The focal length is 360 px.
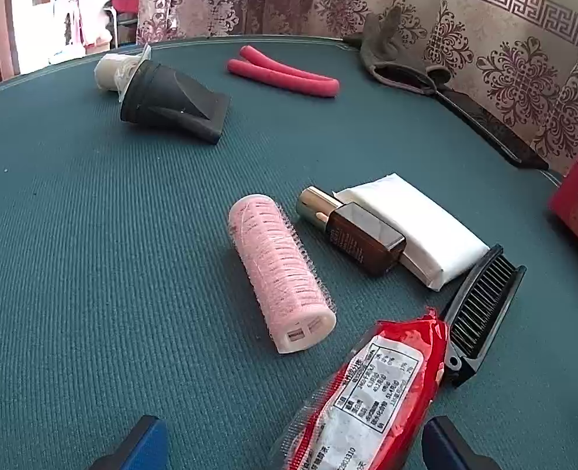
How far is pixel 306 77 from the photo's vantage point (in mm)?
345

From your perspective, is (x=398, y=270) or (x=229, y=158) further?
(x=229, y=158)

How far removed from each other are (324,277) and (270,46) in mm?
422

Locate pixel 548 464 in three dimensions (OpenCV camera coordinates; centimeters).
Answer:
(12.2, 9.6, 10.8)

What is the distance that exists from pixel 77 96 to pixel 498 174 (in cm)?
41.4

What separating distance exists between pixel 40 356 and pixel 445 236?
0.20 metres

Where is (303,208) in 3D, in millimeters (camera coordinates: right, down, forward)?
(8, -14, 190)

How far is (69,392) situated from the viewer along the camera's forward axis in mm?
111

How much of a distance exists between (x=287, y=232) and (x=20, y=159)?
0.745ft

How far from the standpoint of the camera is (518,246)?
22.1cm

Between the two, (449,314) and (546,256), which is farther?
(546,256)

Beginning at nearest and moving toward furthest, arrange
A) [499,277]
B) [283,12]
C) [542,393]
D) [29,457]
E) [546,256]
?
[29,457]
[542,393]
[499,277]
[546,256]
[283,12]

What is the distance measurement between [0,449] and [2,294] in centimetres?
8.0

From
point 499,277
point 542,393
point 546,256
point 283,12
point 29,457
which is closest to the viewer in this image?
point 29,457

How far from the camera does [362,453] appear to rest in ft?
0.29

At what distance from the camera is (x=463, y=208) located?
0.779ft

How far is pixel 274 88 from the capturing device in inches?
13.39

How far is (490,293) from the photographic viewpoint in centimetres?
16.1

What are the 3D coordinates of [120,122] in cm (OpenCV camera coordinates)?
(-13.5, -9.9, 26.3)

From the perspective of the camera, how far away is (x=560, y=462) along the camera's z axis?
4.26 inches

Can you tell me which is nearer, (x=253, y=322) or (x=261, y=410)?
(x=261, y=410)

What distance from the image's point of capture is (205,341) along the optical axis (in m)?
0.14

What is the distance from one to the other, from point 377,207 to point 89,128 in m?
0.23
